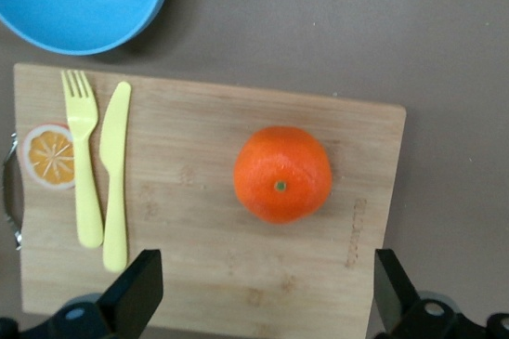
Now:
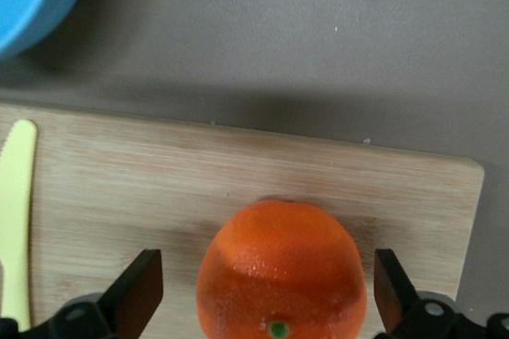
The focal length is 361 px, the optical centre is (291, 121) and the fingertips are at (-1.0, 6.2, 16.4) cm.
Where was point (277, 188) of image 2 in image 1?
[278, 122]
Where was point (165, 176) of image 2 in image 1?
[209, 116]
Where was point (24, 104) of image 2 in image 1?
[123, 72]
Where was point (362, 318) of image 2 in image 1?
[328, 188]
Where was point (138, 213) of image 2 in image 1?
[192, 140]
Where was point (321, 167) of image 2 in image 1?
[306, 109]
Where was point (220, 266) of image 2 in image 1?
[247, 158]
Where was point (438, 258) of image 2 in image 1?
[380, 166]
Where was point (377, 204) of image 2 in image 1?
[340, 132]
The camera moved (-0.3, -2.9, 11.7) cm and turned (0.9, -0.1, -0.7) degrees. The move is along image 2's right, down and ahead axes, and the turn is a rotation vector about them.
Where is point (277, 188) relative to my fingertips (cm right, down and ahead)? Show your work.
In image 1: (278, 122)
Lens distortion: small
Corrected for the turn = (278, 122) rotated by (-0.9, 0.1, 0.7) degrees = (279, 128)
Disparity in y = 128 - 188 = -60 px
Pixels from centre = 128 - 121 = 7 px
Depth = (focal length · move down - pixels from centre · move ahead) / disparity = (361 · (-2.9) - 7 · 11.7) / (-60) = (-1046.9 - 81.9) / (-60) = -1128.8 / (-60) = 18.8 cm
Right of the camera = (x - centre x) · depth / focal length = (277 - 291) · 18.8 / 361 = -0.7 cm
Down from the camera = (y - centre y) · depth / focal length = (188 - 121) · 18.8 / 361 = 3.5 cm
Offset = (right, down, depth) - fingertips = (-0.7, 3.5, 18.8) - (-1.0, 6.2, 16.4) = (0.3, -2.7, 2.4) cm
Would the fingertips close on that exact spot? no
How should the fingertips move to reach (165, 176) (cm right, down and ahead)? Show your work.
In image 1: (209, 116)
Lens distortion: small
Corrected for the turn = (209, 116) rotated by (-0.9, 0.1, 0.7) degrees = (210, 121)
Disparity in y = 121 - 176 = -55 px
Pixels from centre = 121 - 121 = 0 px
Depth = (focal length · move down - pixels from centre · move ahead) / disparity = (361 · (-2.9) - 0 · 11.7) / (-55) = (-1046.9 - 0) / (-55) = -1046.9 / (-55) = 19.0 cm
Right of the camera = (x - centre x) · depth / focal length = (165 - 291) · 19.0 / 361 = -6.6 cm
Down from the camera = (y - centre y) · depth / focal length = (176 - 121) · 19.0 / 361 = 2.9 cm
Offset = (right, down, depth) - fingertips = (-6.6, 2.9, 19.0) - (-1.0, 6.2, 16.4) = (-5.6, -3.3, 2.6) cm
Would the fingertips close on that exact spot? no
